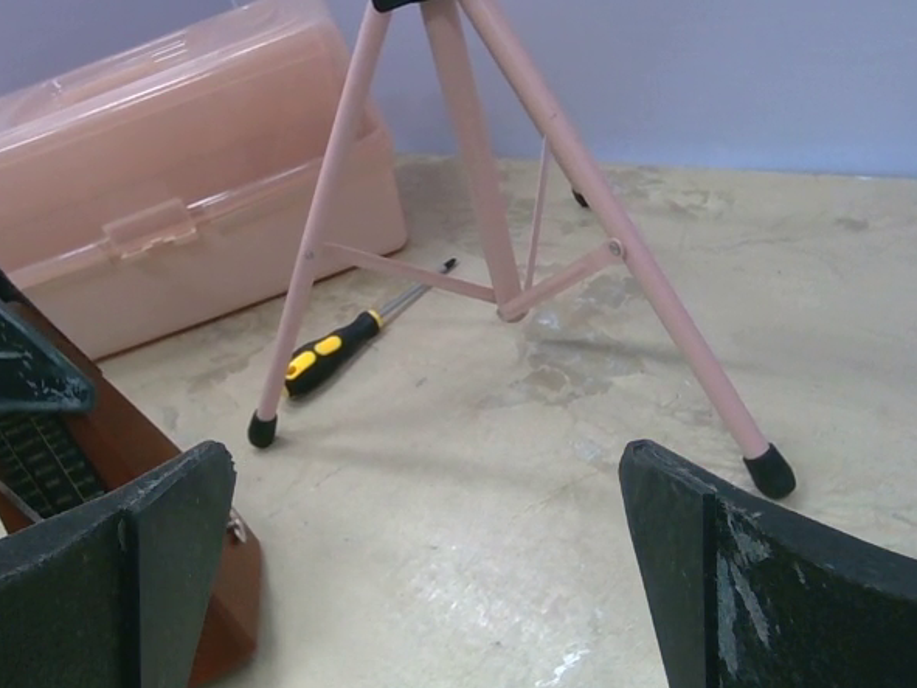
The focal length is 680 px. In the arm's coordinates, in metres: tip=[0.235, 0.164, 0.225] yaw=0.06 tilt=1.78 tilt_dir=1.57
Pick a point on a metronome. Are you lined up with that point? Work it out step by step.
Metronome: at (58, 458)
Going straight down, the gripper lands: below the image
Gap right in the image: about -0.180 m
Gap up in the image: about 0.098 m
Image right, in the arm's axes = (cos(yaw), sin(yaw)) = (cos(0.06), sin(0.06)) = (0.998, 0.060)
Image up, in the arm's axes = (-sin(yaw), cos(yaw)) = (-0.060, 0.998)
Move = gap right * image right + gap up * image up = -0.180 * (0.998, 0.060) + 0.098 * (-0.060, 0.998) = (-0.186, 0.087) m
New position = tip + move = (0.235, 0.164) + (-0.186, 0.087) = (0.049, 0.251) m
Distance to move = sqrt((-0.186)^2 + 0.087^2) = 0.205 m
Lined up (within 0.02 m)? 0.205 >= 0.02, so no
